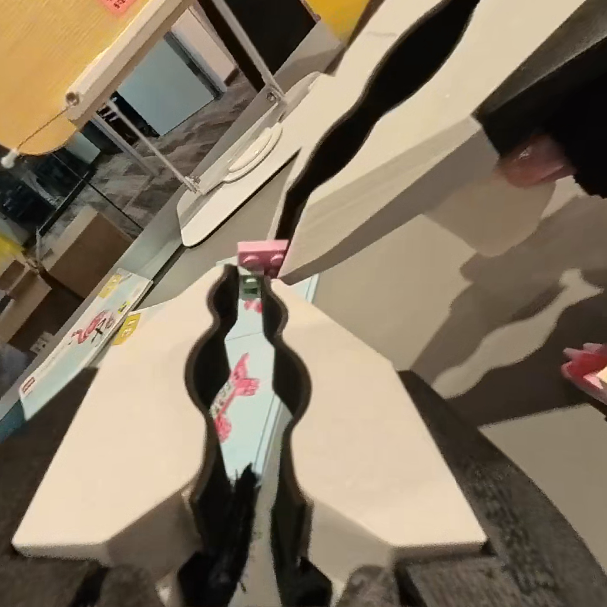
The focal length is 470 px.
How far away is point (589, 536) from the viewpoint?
147 mm

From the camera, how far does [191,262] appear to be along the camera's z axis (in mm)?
460

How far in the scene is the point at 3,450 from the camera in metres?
0.071

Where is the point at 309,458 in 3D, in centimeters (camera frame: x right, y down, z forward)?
(0.1, 2.6, 7.6)

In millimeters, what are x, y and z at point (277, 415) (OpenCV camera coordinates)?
(-16, 62, 254)

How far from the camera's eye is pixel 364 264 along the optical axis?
0.293 meters

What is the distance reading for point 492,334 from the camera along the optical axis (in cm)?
21.0

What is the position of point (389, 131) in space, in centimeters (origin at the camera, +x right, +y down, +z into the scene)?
(2.0, -4.1, 12.0)

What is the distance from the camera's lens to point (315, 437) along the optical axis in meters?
0.080

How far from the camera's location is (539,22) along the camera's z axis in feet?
0.341

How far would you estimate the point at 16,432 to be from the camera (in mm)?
75

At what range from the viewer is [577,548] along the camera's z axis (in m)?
0.067
